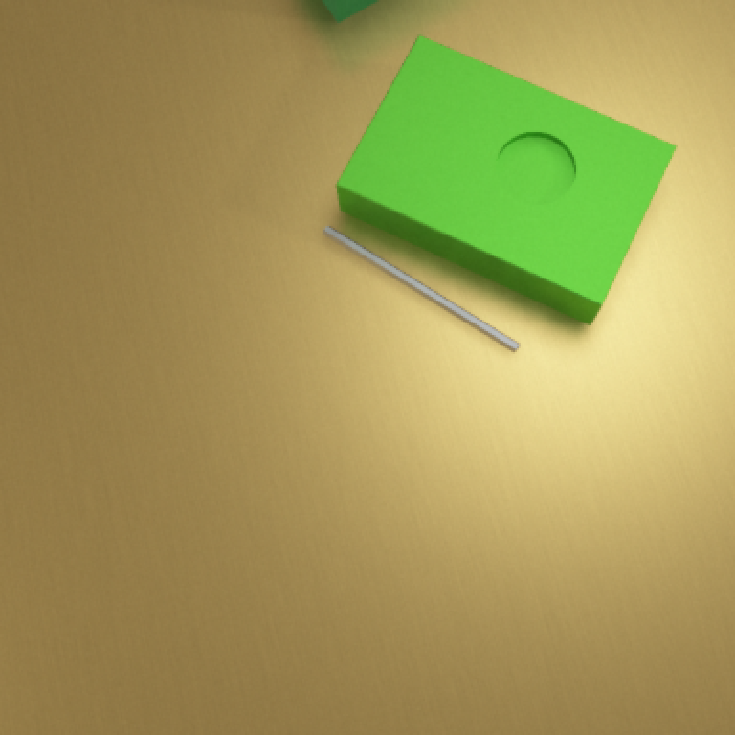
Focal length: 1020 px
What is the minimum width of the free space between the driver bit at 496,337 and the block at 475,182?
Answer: 0.8 centimetres.
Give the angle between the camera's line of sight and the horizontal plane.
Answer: 75°.
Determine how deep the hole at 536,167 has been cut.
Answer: 0.4 centimetres.
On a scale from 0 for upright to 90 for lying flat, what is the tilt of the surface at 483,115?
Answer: 90°.
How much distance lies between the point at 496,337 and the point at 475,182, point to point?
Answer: 5.6 centimetres.
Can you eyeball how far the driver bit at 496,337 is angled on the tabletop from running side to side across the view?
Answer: 34°.
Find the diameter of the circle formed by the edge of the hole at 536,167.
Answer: 2.9 centimetres.
